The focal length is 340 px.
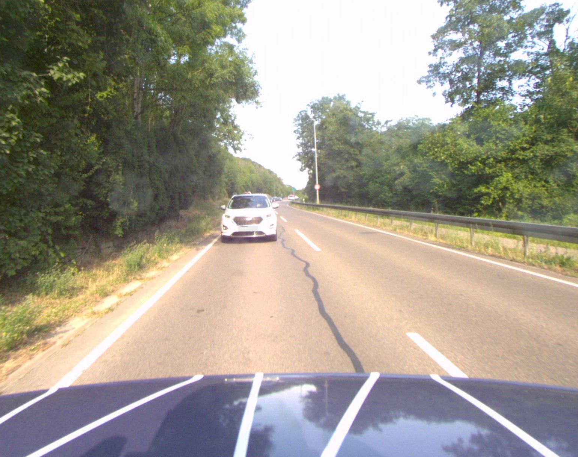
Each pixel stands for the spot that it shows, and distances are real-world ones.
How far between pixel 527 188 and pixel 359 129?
30.3 meters

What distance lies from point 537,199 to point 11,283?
57.3 feet

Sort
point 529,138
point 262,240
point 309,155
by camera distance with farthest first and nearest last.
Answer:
point 309,155 > point 529,138 > point 262,240

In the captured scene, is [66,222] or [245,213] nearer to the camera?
[66,222]

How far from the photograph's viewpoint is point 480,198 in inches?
663

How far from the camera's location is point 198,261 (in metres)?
9.05

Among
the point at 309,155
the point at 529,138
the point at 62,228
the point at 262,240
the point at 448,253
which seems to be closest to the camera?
the point at 62,228

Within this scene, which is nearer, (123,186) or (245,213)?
(123,186)

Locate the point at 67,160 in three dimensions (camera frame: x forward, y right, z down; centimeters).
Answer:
(602, -418, -126)

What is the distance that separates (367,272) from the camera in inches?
303

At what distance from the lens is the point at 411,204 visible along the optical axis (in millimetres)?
25441

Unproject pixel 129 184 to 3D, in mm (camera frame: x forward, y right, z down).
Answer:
(8280, -4068, -1120)

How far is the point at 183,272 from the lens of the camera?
25.5 feet

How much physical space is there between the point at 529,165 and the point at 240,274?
547 inches

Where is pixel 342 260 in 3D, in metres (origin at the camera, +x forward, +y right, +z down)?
(9.15, 1.33, 0.80)

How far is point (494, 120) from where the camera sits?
16937mm

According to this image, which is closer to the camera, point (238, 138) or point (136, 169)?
point (136, 169)

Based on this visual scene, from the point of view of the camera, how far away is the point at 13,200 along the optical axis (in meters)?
4.80

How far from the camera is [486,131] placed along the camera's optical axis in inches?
761

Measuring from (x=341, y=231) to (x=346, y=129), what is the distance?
36.1 m

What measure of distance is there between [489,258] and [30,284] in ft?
31.6

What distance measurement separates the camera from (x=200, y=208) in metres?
29.6

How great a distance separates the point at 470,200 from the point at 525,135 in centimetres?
449
